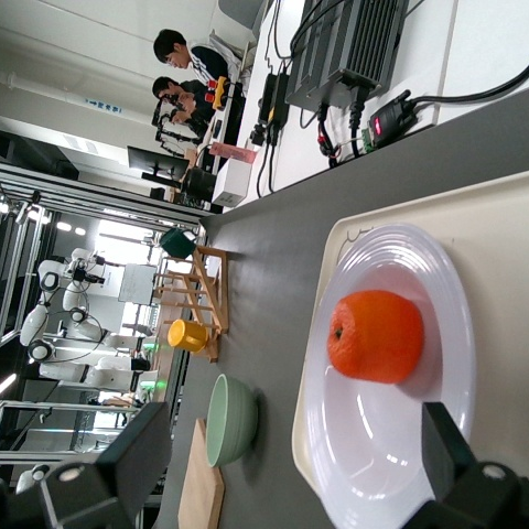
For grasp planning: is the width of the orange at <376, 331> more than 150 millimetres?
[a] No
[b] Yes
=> [a]
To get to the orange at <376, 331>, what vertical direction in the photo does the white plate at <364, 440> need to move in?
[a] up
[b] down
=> [a]
